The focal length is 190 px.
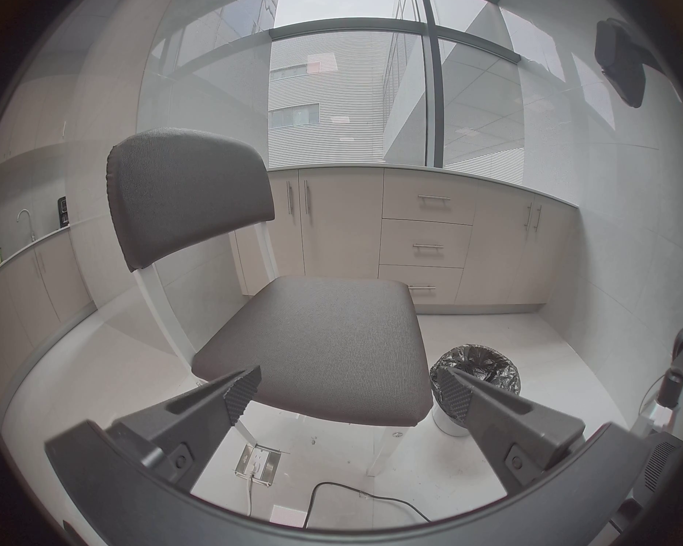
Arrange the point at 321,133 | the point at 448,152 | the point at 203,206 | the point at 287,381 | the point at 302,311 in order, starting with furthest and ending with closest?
the point at 321,133 > the point at 448,152 > the point at 302,311 > the point at 203,206 > the point at 287,381

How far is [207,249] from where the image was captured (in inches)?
30.24

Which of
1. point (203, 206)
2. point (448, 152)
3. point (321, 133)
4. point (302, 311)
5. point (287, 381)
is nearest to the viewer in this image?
point (287, 381)

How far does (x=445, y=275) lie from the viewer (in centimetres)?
90.1

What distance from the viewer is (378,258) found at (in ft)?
2.963

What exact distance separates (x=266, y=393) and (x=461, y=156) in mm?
1549

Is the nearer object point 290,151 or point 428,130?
point 428,130

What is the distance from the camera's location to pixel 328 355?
0.856 feet

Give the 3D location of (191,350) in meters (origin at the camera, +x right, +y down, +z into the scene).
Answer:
(-0.250, 0.128, 0.252)

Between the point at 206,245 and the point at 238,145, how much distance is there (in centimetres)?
60.5

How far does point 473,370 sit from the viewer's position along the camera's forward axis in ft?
1.526

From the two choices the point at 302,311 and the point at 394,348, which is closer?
the point at 394,348

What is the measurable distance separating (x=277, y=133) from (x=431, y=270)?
1.387 metres

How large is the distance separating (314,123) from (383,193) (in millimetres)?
862

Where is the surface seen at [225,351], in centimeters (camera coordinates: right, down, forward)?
(-18.4, 12.4, 25.9)

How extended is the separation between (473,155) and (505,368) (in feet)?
4.345

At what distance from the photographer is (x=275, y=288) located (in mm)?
462

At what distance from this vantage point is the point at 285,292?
44.2 centimetres

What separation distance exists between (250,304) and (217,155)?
31.2 cm

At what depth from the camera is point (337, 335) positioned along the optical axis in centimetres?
30.0

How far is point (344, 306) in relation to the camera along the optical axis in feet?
1.257

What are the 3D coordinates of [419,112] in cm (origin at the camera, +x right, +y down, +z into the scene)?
(53.4, -111.3, 101.4)

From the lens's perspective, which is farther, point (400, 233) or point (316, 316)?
point (400, 233)
